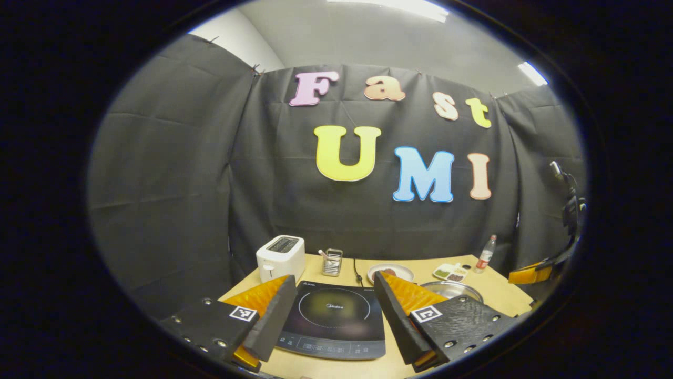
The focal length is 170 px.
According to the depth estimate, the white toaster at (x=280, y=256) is 51 cm from the camera.
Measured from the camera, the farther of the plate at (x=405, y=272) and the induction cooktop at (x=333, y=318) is the plate.
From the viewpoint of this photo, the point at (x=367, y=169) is 82 cm away.
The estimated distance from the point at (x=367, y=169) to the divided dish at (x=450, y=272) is 75 cm.
